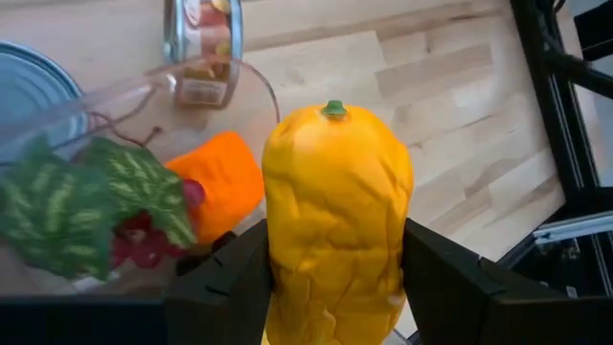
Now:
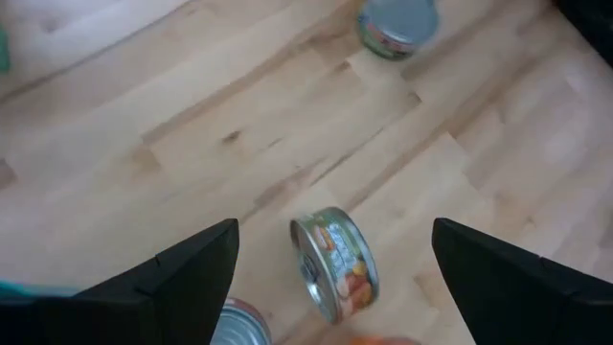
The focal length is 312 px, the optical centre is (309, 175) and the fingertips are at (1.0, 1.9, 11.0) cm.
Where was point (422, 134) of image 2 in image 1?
[351, 19]
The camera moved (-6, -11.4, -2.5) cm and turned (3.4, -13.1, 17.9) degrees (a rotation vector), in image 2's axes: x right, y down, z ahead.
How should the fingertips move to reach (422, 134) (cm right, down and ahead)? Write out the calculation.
Same point in image 1: (351, 19)
Lens distortion: small
With the camera's turn undone = (351, 19) rotated by (-3.4, 13.1, -17.9) degrees = (374, 19)
Shift in y = 19 - 134 = -115 px
Pixels from centre = 19 - 175 = -156 px
Depth = (focal length * move down - pixels from centre * move ahead) / shift = (312 * (-11.4) - (-156) * (-2.5)) / (-115) = (-3556.8 - 390) / (-115) = -3946.8 / (-115) = 34.3 cm
Right of the camera ~ 12.6 cm
Down from the camera ~ -4.5 cm
Offset = (right, down, depth) - fingertips = (12.6, -4.5, 34.3) - (1.0, 1.9, 11.0) = (11.6, -6.4, 23.3) cm
If I closed now, would that point be between the fingertips? no
